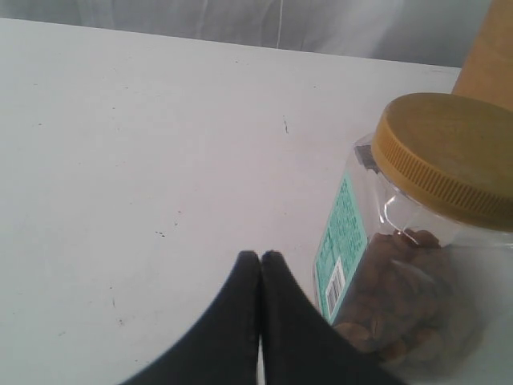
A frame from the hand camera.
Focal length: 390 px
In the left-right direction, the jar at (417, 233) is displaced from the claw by 2.8 in to the right.
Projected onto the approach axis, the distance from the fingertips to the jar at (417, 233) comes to 2.3 in.
